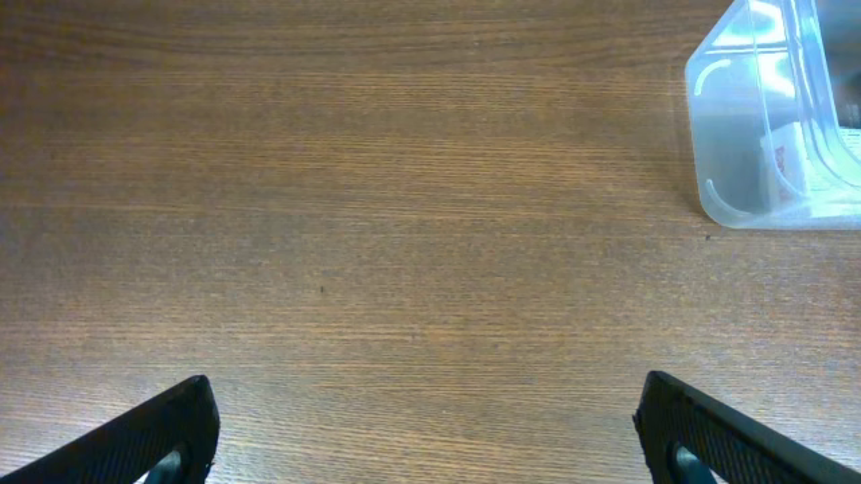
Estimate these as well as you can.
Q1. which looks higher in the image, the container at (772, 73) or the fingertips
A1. the container at (772, 73)

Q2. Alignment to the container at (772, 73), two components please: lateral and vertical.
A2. right by 14.1 cm, then up by 5.7 cm

